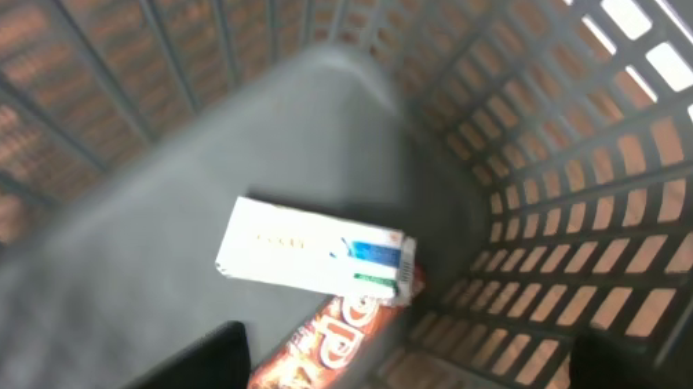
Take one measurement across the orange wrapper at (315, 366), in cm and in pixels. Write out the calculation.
Real size ≈ 4.3 cm
Endpoints: (288, 341), (332, 382)
Apparent size = √((332 - 288)² + (382 - 341)²) = 60 px
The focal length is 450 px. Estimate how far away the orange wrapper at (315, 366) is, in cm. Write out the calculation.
Depth = focal length · real size / apparent size = 450 · 4.3 / 60 = 32.2 cm
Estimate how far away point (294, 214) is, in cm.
32.5
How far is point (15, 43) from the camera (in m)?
0.181
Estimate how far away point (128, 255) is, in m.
0.310
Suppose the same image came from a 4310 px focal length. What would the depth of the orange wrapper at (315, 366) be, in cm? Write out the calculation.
Depth = focal length · real size / apparent size = 4310 · 4.3 / 60 = 308.9 cm
